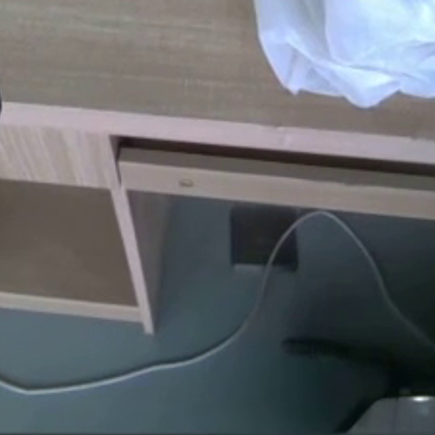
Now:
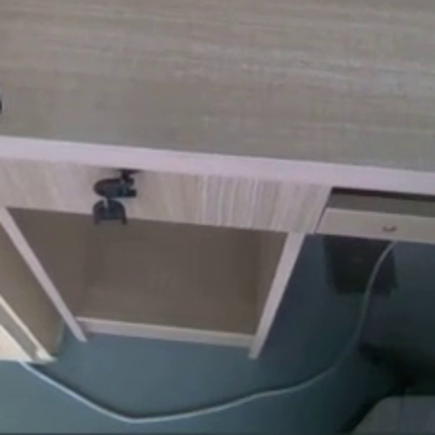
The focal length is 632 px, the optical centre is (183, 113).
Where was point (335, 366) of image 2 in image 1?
[230, 340]
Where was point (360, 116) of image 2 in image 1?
[117, 65]
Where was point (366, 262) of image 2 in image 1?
[270, 238]
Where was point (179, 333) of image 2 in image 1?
[74, 306]
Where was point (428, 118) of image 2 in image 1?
[181, 67]
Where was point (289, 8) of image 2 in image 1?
out of view
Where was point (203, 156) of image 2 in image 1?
out of view
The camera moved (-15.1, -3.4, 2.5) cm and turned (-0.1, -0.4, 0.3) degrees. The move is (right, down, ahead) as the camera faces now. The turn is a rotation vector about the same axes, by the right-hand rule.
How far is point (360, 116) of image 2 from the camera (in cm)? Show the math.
Match in image 1: (117, 65)
Lens distortion: small
Corrected for the turn = (117, 65) rotated by (0.1, 0.4, -0.3) degrees = (121, 64)
Shift in x = 121 - 360 = -239 px
Pixels from centre = 121 - 183 = -62 px
Depth = (focal length * move right - pixels from centre * move ahead) / shift = (632 * (-15.1) - (-62) * 2.5) / (-239) = (-9543.2 - (-155)) / (-239) = -9388.2 / (-239) = 39.3 cm
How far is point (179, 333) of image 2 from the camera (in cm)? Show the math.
Match in image 1: (74, 306)
Lens distortion: small
Corrected for the turn = (74, 306) rotated by (0.1, 0.4, -0.3) degrees = (80, 305)
Shift in x = 80 - 179 = -99 px
Pixels from centre = 80 - 183 = -103 px
Depth = (focal length * move right - pixels from centre * move ahead) / shift = (632 * (-15.1) - (-103) * 2.5) / (-99) = (-9543.2 - (-257.5)) / (-99) = -9285.7 / (-99) = 93.8 cm
